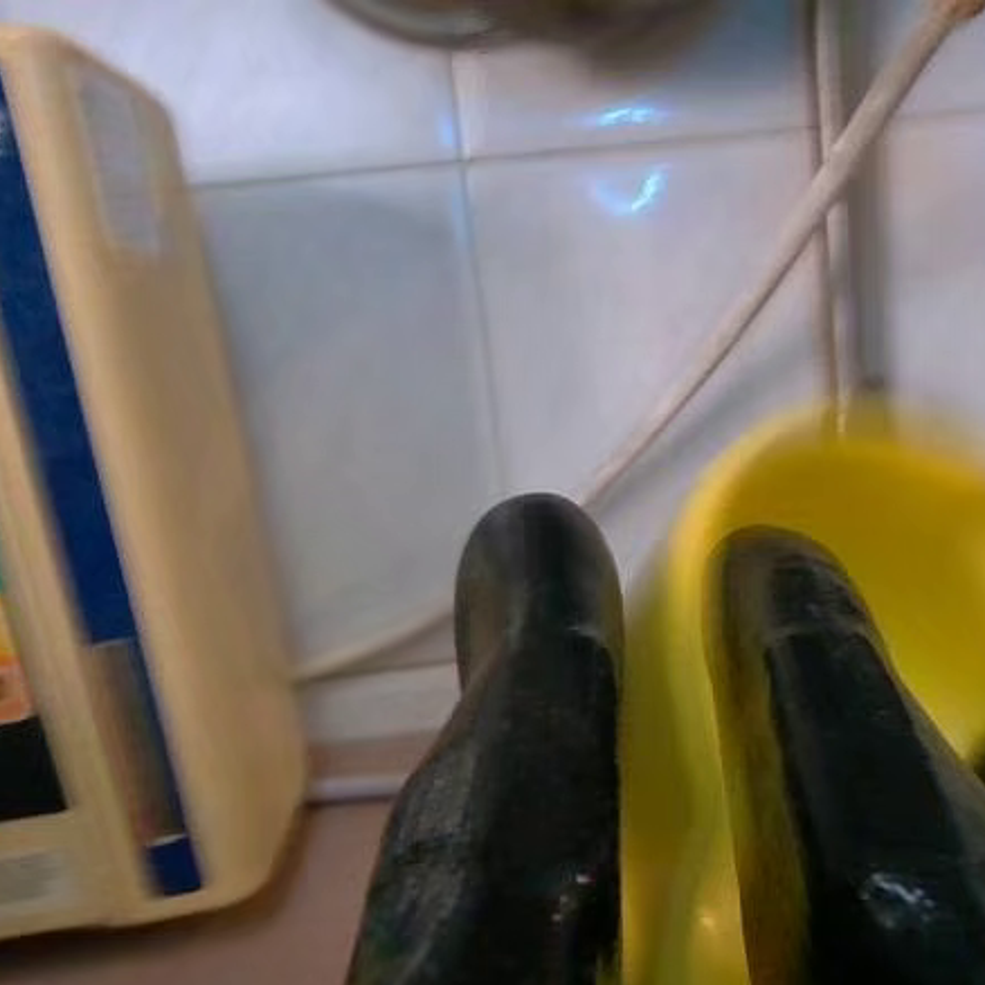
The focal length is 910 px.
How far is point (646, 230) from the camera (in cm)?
42.3
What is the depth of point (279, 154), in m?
0.402
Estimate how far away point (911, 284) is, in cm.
43.8
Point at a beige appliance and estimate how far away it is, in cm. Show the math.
Location: (93, 758)
Opposite edges: (89, 59), (89, 923)
Size in the image = 923 - 59 = 864 px
True size ≈ 26.1 cm
Distance = focal length * true size / size in the image = 910 * 26.1 / 864 = 27.5 cm
